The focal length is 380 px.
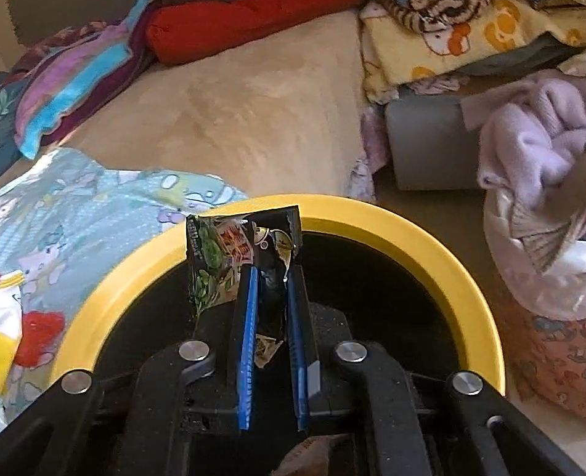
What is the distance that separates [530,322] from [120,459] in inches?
19.64

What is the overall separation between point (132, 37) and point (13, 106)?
0.425 m

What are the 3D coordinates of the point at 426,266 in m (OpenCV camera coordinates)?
(0.079, 0.018, 0.216)

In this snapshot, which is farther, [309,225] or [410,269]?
[309,225]

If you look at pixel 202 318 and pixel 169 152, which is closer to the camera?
pixel 202 318

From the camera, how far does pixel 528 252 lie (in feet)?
1.133

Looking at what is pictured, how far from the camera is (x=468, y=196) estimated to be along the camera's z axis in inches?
30.61

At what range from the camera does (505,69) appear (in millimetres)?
600

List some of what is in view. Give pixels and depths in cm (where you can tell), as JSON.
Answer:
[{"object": "crumpled brown wrapper", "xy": [305, 468]}, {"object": "dark green snack wrapper", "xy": [237, 254], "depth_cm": 14.2}]

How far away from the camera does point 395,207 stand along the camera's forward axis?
83.6 centimetres

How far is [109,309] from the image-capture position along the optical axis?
25.2 cm

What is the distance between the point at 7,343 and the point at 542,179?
1.964ft

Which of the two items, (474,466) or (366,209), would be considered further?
(366,209)

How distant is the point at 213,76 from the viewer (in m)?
0.651

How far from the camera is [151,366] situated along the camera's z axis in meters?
0.077

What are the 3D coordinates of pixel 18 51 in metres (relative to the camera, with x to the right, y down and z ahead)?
(-2.101, -1.349, 2.048)

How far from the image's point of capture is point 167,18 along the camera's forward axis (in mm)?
718
